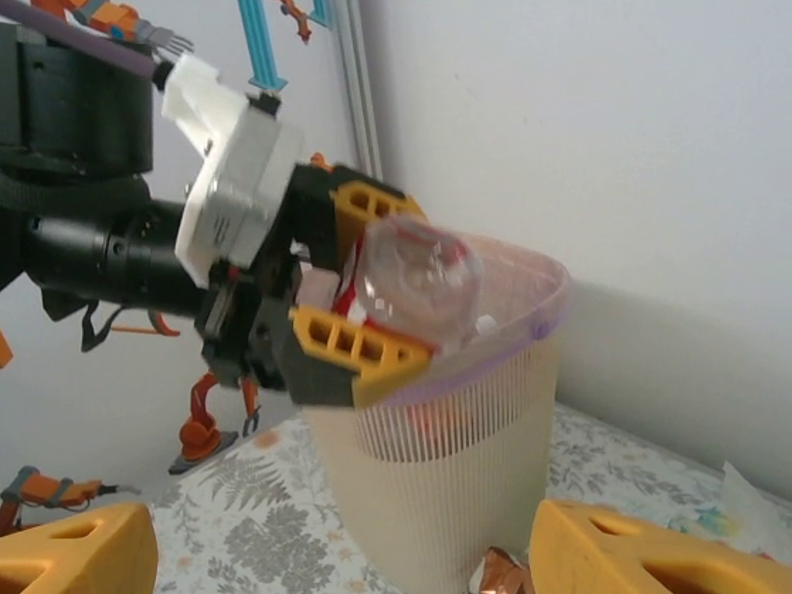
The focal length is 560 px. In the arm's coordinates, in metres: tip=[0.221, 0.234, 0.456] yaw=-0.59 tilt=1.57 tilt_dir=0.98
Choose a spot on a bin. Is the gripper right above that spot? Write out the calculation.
Bin: pixel (438, 468)
Where the gripper would land: below the image
Error right in the image ≈ 0.042 m
Error up in the image ≈ 0.297 m
Image right, in the arm's axes = (cos(yaw), sin(yaw)) = (cos(-0.59), sin(-0.59)) = (0.831, -0.556)
Image up, in the arm's axes = (-sin(yaw), cos(yaw)) = (0.556, 0.831)
Move = error right * image right + error up * image up = 0.042 * (0.831, -0.556) + 0.297 * (0.556, 0.831) = (0.200, 0.223) m
New position = tip + move = (0.221, 0.234) + (0.200, 0.223) = (0.421, 0.457) m
Distance to move = sqrt(0.200^2 + 0.223^2) = 0.300 m
Lined up (within 0.02 m)? 0.300 >= 0.02, so no
